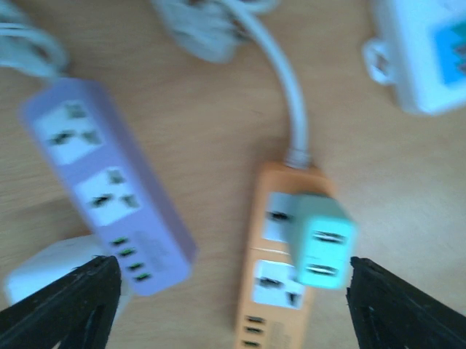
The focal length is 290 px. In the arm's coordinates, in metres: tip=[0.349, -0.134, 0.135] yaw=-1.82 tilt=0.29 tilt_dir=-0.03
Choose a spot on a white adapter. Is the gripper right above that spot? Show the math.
White adapter: at (44, 273)
Going straight down, the gripper lands at: (244, 189)
Offset right in the picture ≈ -0.127 m
Offset up in the picture ≈ -0.047 m
Picture right, in the arm's axes = (cos(yaw), sin(yaw)) = (cos(-1.82), sin(-1.82)) = (-0.247, -0.969)
Picture up, in the arm's axes = (-sin(yaw), cos(yaw)) = (0.969, -0.247)
Move = offset right × picture right + offset up × picture up = -0.127 × (-0.247, -0.969) + (-0.047) × (0.969, -0.247) = (-0.014, 0.135) m
Target = tip + move = (0.349, -0.134) + (-0.014, 0.135) = (0.335, 0.001) m
Distance to move = √((-0.014)² + 0.135²) = 0.136 m
Lined up (within 0.02 m)? 0.136 ≥ 0.02, so no
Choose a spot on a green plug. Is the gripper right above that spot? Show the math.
Green plug: at (319, 240)
Going straight down, the gripper lands at: (244, 189)
Offset right in the picture ≈ 0.040 m
Offset up in the picture ≈ -0.007 m
Picture right, in the arm's axes = (cos(yaw), sin(yaw)) = (cos(-1.82), sin(-1.82)) = (-0.247, -0.969)
Picture up, in the arm's axes = (-sin(yaw), cos(yaw)) = (0.969, -0.247)
Move = offset right × picture right + offset up × picture up = 0.040 × (-0.247, -0.969) + (-0.007) × (0.969, -0.247) = (-0.017, -0.037) m
Target = tip + move = (0.349, -0.134) + (-0.017, -0.037) = (0.332, -0.171) m
Distance to move = √((-0.017)² + (-0.037)²) = 0.041 m
Lined up (within 0.02 m)? 0.041 ≥ 0.02, so no
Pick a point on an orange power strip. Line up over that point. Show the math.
Orange power strip: at (277, 291)
Going straight down, the gripper lands at: (244, 189)
Offset right in the picture ≈ 0.025 m
Offset up in the picture ≈ -0.066 m
Picture right, in the arm's axes = (cos(yaw), sin(yaw)) = (cos(-1.82), sin(-1.82)) = (-0.247, -0.969)
Picture up, in the arm's axes = (-sin(yaw), cos(yaw)) = (0.969, -0.247)
Move = offset right × picture right + offset up × picture up = 0.025 × (-0.247, -0.969) + (-0.066) × (0.969, -0.247) = (-0.070, -0.008) m
Target = tip + move = (0.349, -0.134) + (-0.070, -0.008) = (0.279, -0.142) m
Distance to move = √((-0.070)² + (-0.008)²) = 0.070 m
Lined up already (within 0.02 m)? 0.070 ≥ 0.02, so no
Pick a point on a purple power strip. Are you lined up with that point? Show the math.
Purple power strip: at (102, 182)
Going straight down, the gripper lands at: (244, 189)
Offset right in the picture ≈ -0.095 m
Offset up in the picture ≈ 0.010 m
Picture right, in the arm's axes = (cos(yaw), sin(yaw)) = (cos(-1.82), sin(-1.82)) = (-0.247, -0.969)
Picture up, in the arm's axes = (-sin(yaw), cos(yaw)) = (0.969, -0.247)
Move = offset right × picture right + offset up × picture up = -0.095 × (-0.247, -0.969) + 0.010 × (0.969, -0.247) = (0.033, 0.090) m
Target = tip + move = (0.349, -0.134) + (0.033, 0.090) = (0.382, -0.044) m
Distance to move = √(0.033² + 0.090²) = 0.096 m
Lined up (within 0.02 m)? 0.096 ≥ 0.02, so no
